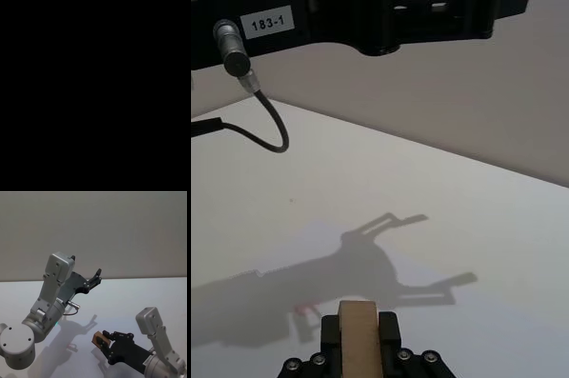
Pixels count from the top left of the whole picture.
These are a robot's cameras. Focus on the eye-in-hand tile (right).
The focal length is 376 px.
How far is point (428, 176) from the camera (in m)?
0.433
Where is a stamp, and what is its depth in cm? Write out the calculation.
Pixel: (359, 366)
Edges: (341, 351), (379, 350)
Apparent size = sqrt((379 - 341)**2 + (351 - 350)**2) = 38 px
Physical size ~ 1.6 cm
Distance = focal length * physical size / apparent size = 376 * 1.6 / 38 = 15.8 cm
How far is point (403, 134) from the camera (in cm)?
51.8
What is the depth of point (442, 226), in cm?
36.3
